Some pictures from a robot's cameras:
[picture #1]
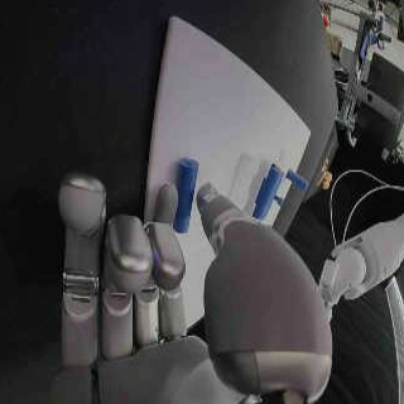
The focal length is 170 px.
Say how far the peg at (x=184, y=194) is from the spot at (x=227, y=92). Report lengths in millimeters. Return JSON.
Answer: {"estimate_mm": 77}
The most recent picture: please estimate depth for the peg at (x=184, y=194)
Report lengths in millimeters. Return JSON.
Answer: {"estimate_mm": 129}
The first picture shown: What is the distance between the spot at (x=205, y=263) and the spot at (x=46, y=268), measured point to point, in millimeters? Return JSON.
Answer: {"estimate_mm": 189}
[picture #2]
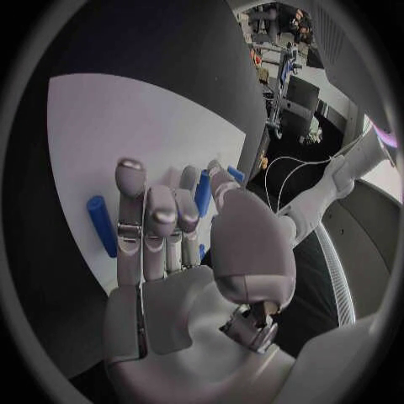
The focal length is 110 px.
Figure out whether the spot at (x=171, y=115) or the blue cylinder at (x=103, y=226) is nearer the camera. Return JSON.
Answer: {"estimate": "blue cylinder at (x=103, y=226)"}
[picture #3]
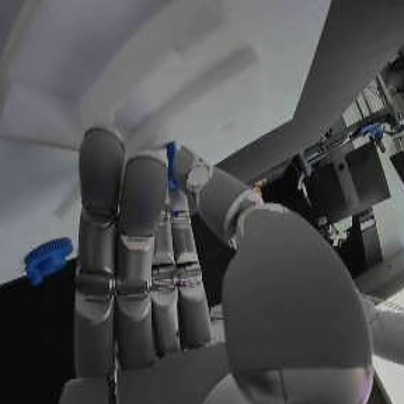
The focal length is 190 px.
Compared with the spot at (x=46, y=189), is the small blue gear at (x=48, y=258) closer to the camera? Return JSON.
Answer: {"estimate": false}
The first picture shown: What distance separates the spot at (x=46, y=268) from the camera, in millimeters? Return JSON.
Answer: {"estimate_mm": 82}
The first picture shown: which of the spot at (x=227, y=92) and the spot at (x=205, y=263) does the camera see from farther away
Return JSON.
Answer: {"estimate": "spot at (x=205, y=263)"}
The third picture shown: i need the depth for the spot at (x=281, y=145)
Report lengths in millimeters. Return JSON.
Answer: {"estimate_mm": 356}
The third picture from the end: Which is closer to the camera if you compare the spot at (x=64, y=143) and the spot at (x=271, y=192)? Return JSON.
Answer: {"estimate": "spot at (x=64, y=143)"}
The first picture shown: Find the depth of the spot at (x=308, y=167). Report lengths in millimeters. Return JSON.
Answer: {"estimate_mm": 485}
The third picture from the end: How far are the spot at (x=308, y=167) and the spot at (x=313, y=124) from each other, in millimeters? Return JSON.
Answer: {"estimate_mm": 169}
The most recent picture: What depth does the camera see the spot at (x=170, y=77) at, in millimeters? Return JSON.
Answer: {"estimate_mm": 85}
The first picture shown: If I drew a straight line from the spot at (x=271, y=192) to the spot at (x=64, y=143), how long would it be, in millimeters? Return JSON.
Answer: {"estimate_mm": 212}
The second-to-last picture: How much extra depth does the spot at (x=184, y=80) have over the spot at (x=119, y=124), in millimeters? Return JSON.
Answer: {"estimate_mm": 26}
